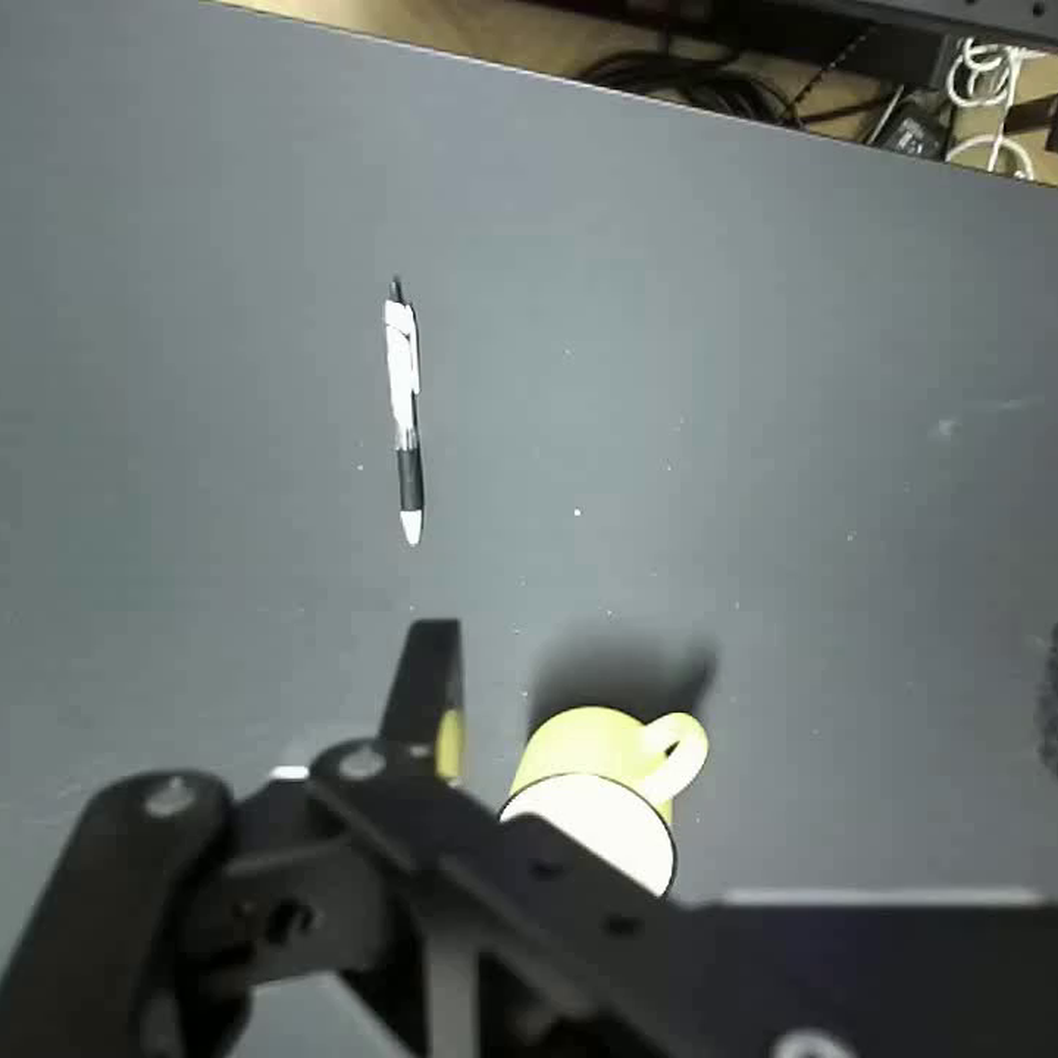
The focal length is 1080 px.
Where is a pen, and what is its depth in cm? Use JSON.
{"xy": [397, 313], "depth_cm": 55.6}
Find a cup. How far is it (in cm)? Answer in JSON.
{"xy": [606, 766], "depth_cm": 55.7}
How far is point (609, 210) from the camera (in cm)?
52.8
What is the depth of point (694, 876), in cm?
65.0
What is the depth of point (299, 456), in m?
0.591
